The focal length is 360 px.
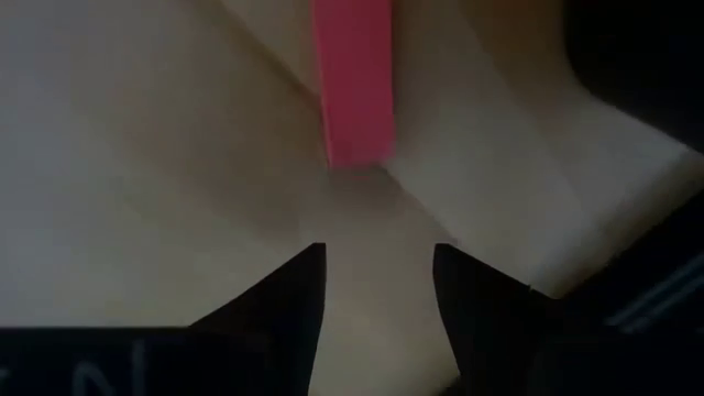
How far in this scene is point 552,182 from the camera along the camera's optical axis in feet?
0.444

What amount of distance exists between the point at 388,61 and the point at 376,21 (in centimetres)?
1.0

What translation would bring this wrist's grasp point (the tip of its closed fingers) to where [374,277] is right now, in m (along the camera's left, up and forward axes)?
(0.003, -0.010, 0.026)

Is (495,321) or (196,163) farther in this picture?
(196,163)

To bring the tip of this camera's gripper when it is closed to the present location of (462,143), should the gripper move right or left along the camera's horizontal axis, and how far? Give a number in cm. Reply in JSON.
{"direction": "right", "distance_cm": 2.6}

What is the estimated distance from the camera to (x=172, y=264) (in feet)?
0.376

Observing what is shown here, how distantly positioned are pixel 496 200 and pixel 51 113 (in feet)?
0.456

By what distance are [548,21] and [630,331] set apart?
0.134 m

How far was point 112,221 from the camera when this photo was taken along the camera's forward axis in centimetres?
10.4

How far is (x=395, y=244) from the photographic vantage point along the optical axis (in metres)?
0.131

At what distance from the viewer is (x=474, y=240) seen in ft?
0.456

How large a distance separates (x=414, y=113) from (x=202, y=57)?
62 millimetres

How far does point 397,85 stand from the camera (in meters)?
0.105

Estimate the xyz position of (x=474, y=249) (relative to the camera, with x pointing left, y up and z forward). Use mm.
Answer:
(-48, -19, 141)

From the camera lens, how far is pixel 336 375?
15.5cm

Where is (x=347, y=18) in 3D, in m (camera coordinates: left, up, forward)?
(0.002, 0.046, 0.089)

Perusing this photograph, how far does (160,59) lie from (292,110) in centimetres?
3.5

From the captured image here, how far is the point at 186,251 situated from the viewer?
4.47 inches

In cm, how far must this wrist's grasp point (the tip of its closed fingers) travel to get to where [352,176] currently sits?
3.0

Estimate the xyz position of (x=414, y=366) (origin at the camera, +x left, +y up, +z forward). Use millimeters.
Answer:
(-28, -77, 165)

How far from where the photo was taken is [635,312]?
5.94 inches

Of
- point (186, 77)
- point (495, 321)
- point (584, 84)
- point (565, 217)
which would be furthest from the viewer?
point (565, 217)

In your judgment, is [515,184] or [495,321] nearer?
[495,321]

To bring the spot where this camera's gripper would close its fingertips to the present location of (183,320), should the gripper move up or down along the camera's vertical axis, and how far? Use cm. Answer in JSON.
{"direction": "down", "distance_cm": 2.3}

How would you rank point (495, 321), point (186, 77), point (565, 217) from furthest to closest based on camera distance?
point (565, 217), point (186, 77), point (495, 321)

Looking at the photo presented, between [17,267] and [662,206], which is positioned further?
[662,206]

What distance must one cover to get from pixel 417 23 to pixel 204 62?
0.059m
